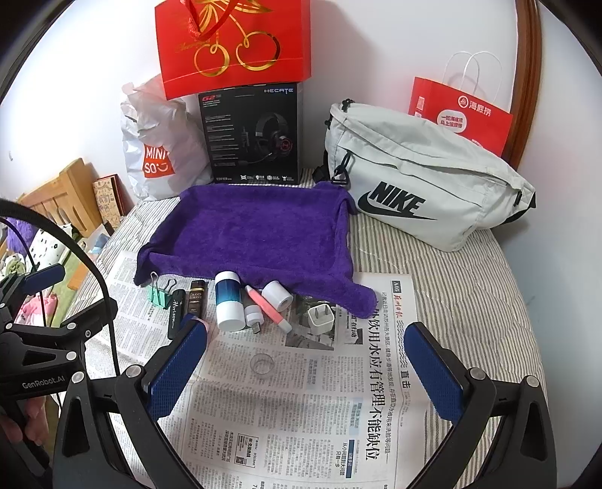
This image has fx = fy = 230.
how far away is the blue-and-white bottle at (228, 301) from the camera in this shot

0.27 m

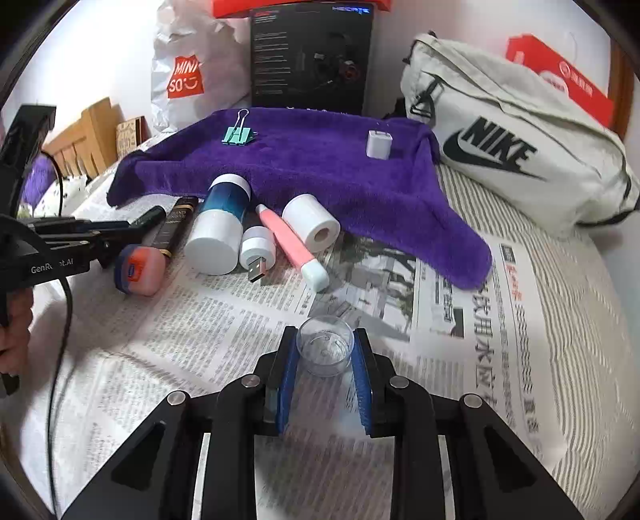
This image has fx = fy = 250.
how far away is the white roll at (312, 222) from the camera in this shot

0.15 m

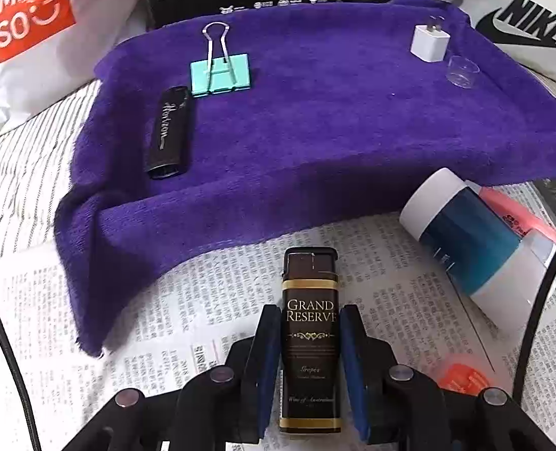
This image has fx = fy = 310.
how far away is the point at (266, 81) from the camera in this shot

0.21 m

